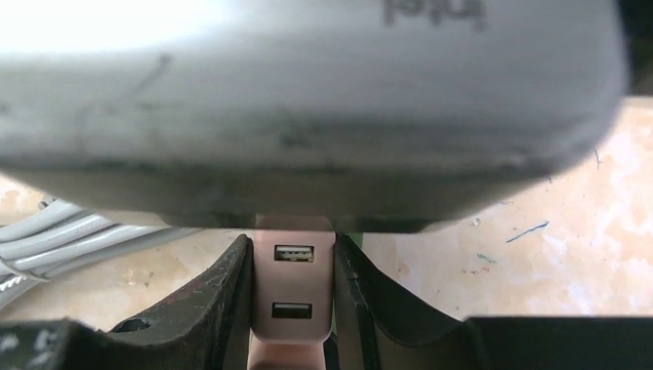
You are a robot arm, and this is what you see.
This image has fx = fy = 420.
Range to the surface at 156,294? Tell me briefly.
Looks like 20.6 cm.

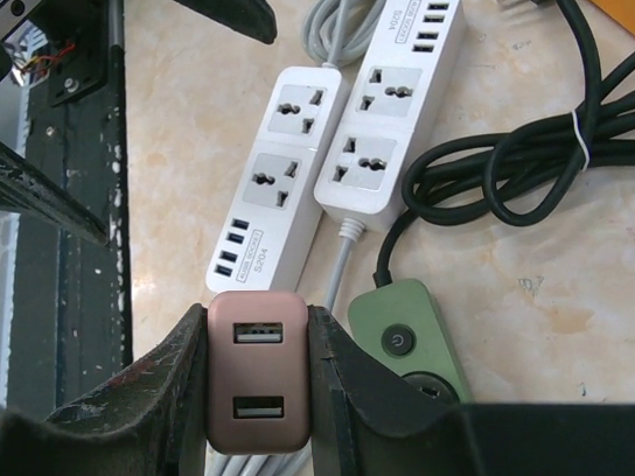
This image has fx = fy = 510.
Range to the surface at 368,357? Tell me briefly.
Looks like 10.3 cm.

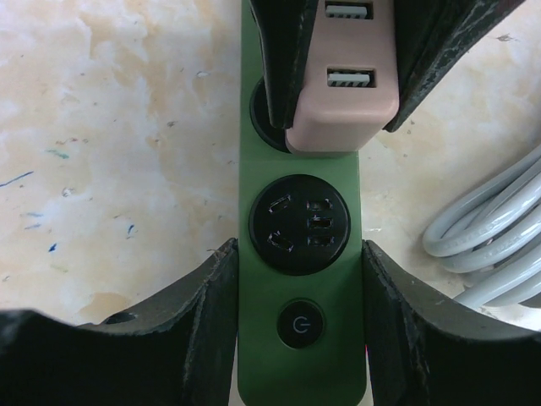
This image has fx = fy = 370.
Range to the surface at 394,169? Tell me briefly.
Looks like 17.2 cm.

